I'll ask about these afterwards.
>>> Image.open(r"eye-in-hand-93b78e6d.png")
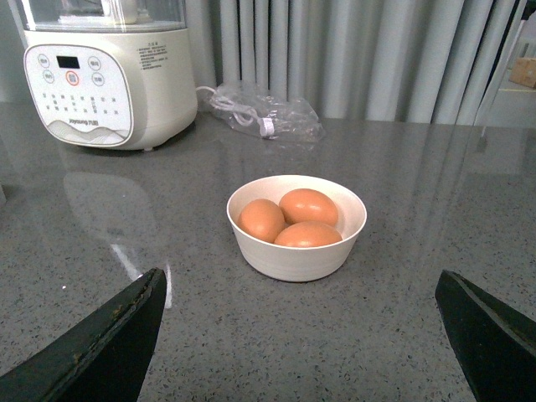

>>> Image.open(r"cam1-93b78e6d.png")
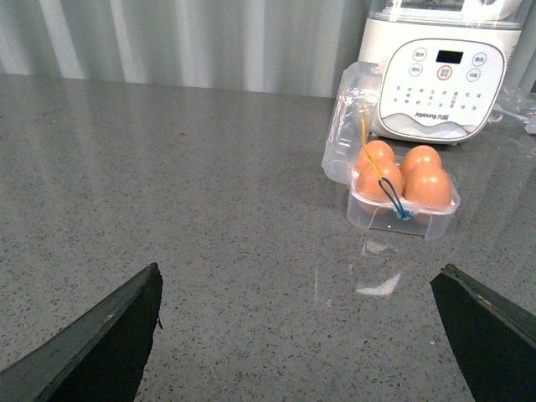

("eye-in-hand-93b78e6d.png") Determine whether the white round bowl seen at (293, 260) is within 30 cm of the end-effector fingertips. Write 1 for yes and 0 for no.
1
